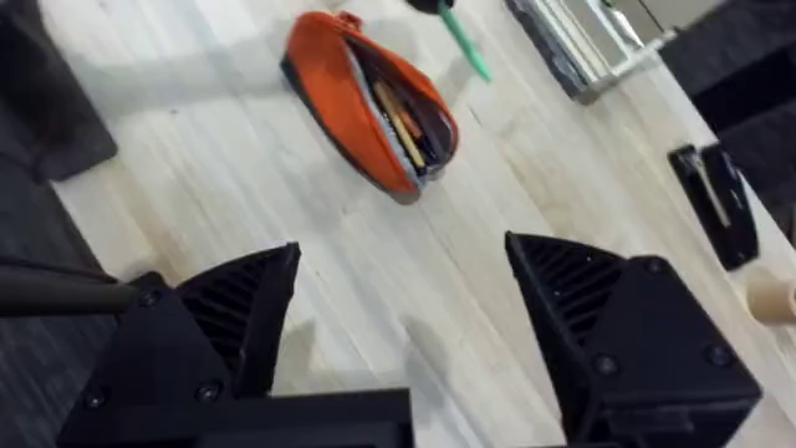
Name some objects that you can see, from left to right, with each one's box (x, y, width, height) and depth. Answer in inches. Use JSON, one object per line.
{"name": "orange pencil case", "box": [281, 12, 178, 181], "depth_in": 20.0}
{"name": "yellow pencil", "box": [373, 81, 52, 87], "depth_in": 20.1}
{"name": "black stapler", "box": [669, 144, 90, 126], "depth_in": 25.0}

